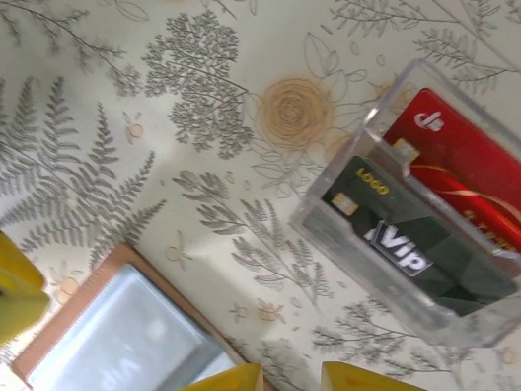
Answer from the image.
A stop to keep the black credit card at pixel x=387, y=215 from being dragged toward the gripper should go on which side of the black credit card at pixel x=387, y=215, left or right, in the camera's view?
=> left
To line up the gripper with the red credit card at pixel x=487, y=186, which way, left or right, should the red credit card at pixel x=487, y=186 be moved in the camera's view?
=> left
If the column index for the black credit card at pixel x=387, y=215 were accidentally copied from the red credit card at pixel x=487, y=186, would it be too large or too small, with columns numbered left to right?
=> too large
